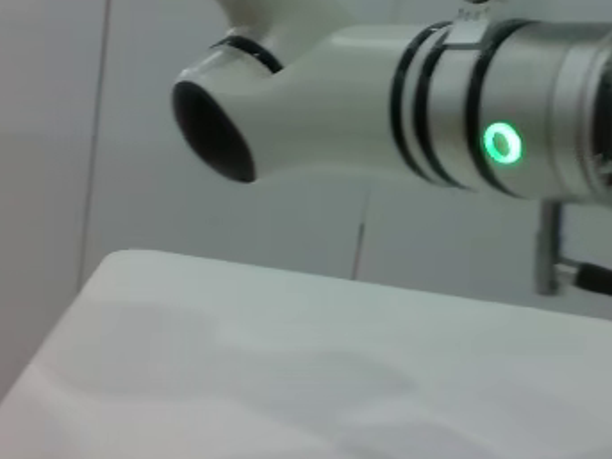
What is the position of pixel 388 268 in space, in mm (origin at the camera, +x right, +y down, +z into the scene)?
(83, 40, 1089)

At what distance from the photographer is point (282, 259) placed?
3.611 ft

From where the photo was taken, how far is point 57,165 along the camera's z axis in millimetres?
1100

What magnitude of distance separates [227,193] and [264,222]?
0.154 feet

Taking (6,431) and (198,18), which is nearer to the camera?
(6,431)

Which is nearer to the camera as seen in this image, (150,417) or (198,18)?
(150,417)

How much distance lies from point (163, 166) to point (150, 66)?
100mm

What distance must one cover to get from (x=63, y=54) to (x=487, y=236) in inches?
17.74

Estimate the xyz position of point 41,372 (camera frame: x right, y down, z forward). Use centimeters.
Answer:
(-12.2, 6.6, 52.4)

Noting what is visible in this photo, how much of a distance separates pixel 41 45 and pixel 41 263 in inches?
8.86

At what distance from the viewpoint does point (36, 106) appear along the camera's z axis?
3.555 feet

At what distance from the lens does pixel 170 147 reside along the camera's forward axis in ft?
3.542

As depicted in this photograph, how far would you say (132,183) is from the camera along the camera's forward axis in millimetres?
1094

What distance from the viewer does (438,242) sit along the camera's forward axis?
1.073m

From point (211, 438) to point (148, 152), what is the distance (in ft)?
2.049

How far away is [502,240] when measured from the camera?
106.5cm

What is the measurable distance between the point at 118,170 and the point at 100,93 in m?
0.078

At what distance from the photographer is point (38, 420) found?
0.489 metres

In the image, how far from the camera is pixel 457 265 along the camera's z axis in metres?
1.079

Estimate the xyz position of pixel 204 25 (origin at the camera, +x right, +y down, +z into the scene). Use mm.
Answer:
(-97, -195, 1035)
